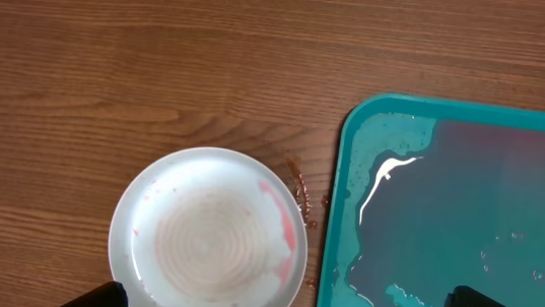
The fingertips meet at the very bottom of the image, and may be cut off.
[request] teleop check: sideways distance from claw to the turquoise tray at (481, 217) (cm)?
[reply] 19.1 to the right
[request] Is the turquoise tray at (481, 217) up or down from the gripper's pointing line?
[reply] down
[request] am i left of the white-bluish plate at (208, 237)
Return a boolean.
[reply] False
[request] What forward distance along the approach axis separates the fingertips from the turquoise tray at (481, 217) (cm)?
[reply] 20.6
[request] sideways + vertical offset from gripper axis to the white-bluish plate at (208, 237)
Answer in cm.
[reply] 7.8 to the left, 11.7 down
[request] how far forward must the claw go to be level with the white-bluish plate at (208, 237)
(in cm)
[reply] 19.7
